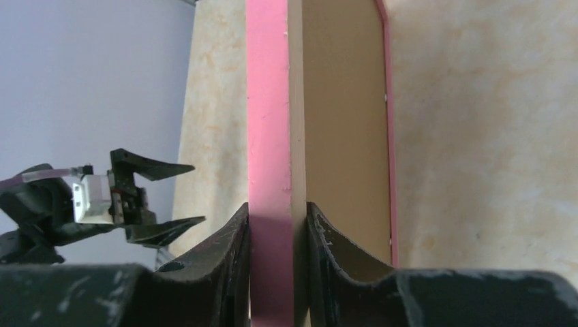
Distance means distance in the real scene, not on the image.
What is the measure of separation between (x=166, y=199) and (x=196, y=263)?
872mm

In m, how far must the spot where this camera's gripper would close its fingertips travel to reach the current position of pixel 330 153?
0.05

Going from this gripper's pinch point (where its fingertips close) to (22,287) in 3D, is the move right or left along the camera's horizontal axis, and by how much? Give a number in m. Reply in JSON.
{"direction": "left", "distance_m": 0.025}

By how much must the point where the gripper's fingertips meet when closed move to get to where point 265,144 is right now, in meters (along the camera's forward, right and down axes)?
(-0.038, -0.005, -0.028)

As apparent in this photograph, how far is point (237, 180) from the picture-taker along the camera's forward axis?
646 mm

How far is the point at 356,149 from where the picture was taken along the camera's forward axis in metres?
0.23

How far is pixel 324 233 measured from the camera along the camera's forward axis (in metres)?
0.10

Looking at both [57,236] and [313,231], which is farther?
[57,236]

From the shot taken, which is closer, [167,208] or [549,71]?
[549,71]

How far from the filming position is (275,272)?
0.356ft

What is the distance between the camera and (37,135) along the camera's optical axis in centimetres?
63.2

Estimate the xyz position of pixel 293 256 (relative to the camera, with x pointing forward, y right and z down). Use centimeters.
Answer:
(10.7, 0.1, 3.3)

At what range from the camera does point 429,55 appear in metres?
0.39

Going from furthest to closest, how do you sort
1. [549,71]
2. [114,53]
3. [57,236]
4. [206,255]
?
[114,53], [57,236], [549,71], [206,255]

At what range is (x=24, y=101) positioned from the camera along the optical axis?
60.7cm

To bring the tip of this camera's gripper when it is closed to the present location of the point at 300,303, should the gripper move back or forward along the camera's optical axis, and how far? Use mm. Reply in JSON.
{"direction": "back", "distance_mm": 38}

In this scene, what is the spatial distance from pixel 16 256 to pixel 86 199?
141mm

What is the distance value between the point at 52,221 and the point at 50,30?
0.46 m

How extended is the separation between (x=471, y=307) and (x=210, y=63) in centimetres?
77.6

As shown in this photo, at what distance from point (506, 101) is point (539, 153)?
0.07 m

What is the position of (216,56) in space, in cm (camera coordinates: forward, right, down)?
(71.3, -17.7, -26.5)

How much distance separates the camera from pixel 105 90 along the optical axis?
27.93 inches

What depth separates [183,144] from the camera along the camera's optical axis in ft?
2.64

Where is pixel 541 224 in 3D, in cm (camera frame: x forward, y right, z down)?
(30.7, 26.6, 6.2)

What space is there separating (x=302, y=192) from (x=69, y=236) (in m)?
0.44

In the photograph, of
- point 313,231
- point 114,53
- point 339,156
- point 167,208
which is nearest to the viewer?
point 313,231

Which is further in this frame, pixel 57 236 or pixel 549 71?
pixel 57 236
